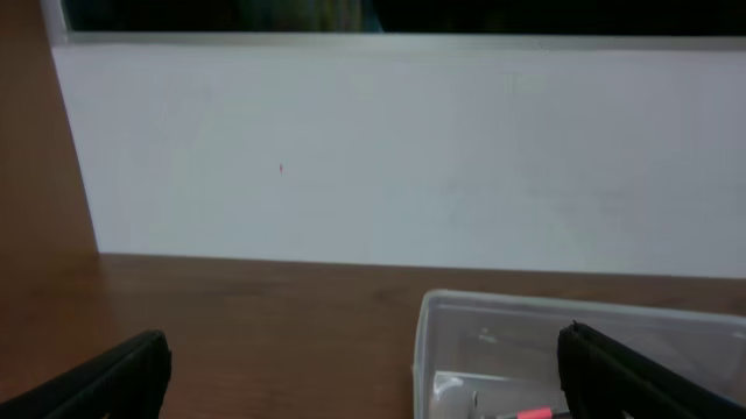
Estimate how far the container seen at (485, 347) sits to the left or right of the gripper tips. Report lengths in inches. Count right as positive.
4.6
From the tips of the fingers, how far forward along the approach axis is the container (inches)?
8.9
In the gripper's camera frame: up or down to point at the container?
down
